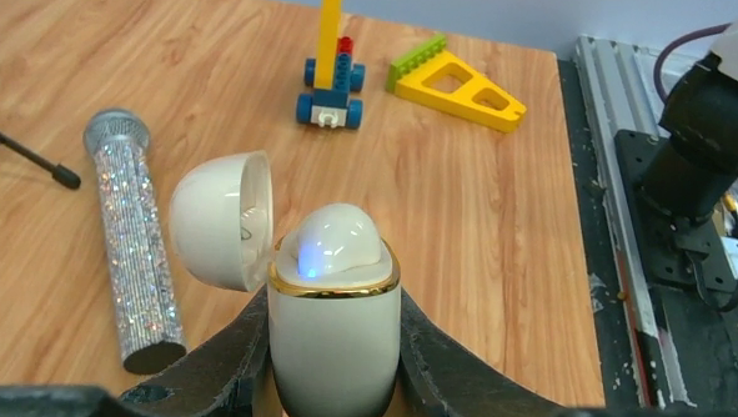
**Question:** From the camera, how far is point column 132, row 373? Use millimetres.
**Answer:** Point column 132, row 373 lies at roughly 328 millimetres from the camera.

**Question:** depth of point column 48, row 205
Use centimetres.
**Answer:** Point column 48, row 205 appears at a camera distance of 41.3 centimetres.

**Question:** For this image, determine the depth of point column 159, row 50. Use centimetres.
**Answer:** The estimated depth of point column 159, row 50 from the camera is 58.3 centimetres.

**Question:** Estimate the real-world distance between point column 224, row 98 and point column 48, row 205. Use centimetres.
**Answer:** Measured in 3D, the distance from point column 224, row 98 to point column 48, row 205 is 19.8 centimetres.

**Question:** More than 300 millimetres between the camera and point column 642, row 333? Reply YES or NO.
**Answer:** YES

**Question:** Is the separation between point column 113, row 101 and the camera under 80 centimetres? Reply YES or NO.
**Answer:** YES

